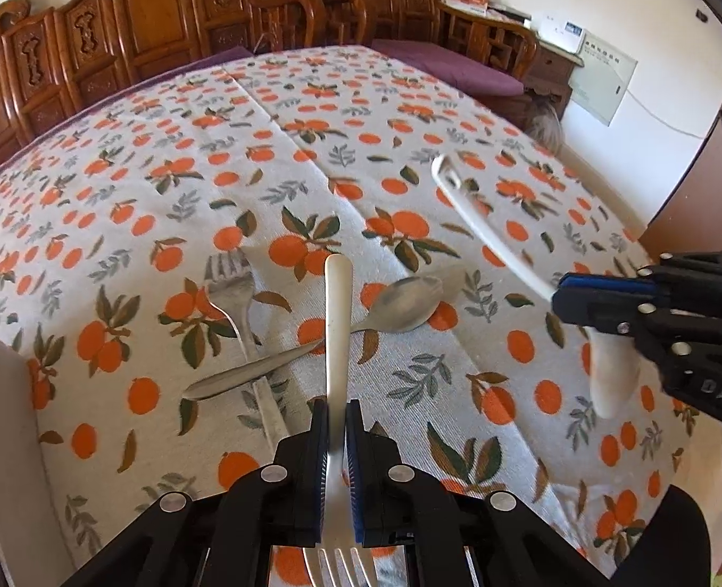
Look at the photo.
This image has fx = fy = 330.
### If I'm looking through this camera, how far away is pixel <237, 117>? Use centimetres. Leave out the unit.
30.9

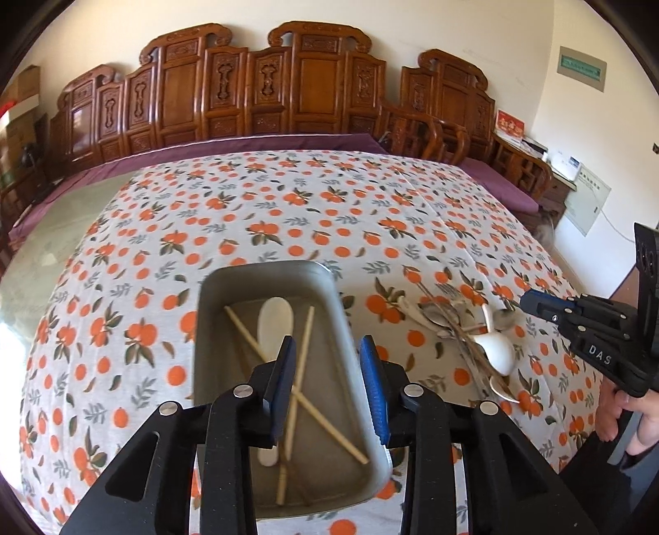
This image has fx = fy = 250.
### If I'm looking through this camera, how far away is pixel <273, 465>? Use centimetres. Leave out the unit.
15.7

